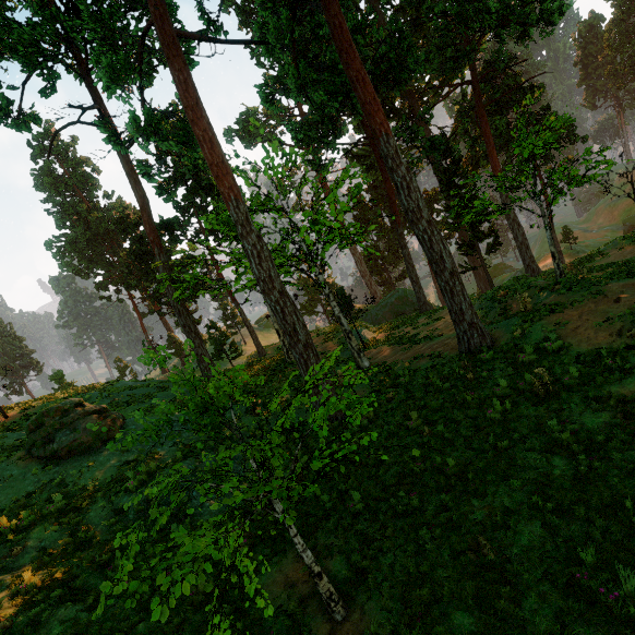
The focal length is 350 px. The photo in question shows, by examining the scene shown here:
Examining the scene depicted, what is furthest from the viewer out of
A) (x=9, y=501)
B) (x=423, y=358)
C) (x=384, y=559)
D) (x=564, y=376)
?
(x=423, y=358)

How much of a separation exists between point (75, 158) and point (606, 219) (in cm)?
9107

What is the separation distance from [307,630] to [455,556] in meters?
2.92

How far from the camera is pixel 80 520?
404 inches

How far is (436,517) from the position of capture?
7.25m

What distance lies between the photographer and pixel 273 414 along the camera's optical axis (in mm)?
15372

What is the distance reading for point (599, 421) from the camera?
7.60 metres

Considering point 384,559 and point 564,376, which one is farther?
point 564,376

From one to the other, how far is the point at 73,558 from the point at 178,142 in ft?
51.7

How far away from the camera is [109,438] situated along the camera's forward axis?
13.3 metres

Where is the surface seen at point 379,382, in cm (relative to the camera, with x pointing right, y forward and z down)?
(276, 1534, 288)

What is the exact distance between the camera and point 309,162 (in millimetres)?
27367

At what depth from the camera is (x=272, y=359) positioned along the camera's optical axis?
25456 mm

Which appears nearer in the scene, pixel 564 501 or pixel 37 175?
pixel 564 501

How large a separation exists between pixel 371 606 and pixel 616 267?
22433 mm

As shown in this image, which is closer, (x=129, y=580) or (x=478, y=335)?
(x=129, y=580)

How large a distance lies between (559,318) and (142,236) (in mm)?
41784

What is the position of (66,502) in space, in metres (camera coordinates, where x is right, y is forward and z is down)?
(-7.57, 10.85, 5.60)

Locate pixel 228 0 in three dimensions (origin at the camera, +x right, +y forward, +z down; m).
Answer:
(-11.49, 45.88, -41.31)

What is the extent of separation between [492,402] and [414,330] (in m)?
12.9

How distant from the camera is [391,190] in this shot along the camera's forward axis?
2686 cm

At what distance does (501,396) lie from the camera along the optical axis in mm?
10080

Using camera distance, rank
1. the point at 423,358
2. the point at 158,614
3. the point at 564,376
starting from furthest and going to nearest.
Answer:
the point at 423,358 > the point at 564,376 > the point at 158,614
